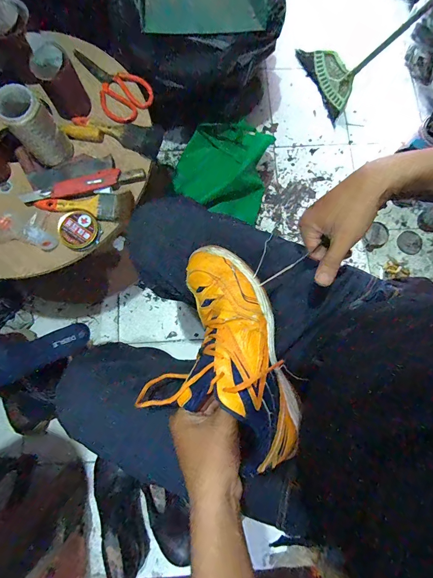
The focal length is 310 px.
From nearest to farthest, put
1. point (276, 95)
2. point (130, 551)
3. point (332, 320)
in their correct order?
point (332, 320)
point (130, 551)
point (276, 95)

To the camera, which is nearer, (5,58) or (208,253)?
(208,253)

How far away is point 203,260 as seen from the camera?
0.35 m

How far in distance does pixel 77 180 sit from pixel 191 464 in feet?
1.66

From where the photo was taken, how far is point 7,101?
0.48m

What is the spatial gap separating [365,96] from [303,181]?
0.36 m

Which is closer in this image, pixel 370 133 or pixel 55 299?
pixel 55 299

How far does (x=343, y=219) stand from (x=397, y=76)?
3.279ft

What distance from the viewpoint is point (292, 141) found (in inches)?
38.47

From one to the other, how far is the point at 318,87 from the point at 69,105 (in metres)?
0.82

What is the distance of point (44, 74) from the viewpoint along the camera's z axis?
0.55m

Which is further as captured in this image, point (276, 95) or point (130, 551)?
point (276, 95)

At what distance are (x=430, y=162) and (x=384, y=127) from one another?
2.741ft

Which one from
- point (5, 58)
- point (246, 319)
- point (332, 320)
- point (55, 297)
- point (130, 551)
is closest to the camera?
point (246, 319)

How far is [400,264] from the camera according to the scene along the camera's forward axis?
35.69 inches

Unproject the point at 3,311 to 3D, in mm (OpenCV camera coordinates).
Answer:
(-579, 62, 838)

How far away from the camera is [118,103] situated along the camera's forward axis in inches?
24.18

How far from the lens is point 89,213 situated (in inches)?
22.36

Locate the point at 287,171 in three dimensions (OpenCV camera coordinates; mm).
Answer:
(220, -366, 961)

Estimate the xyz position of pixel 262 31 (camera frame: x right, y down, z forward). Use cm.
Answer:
(10.2, -57.4, 68.8)

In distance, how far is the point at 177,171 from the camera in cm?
96.1

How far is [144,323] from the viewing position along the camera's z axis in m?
0.87

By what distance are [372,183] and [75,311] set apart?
80.5 centimetres
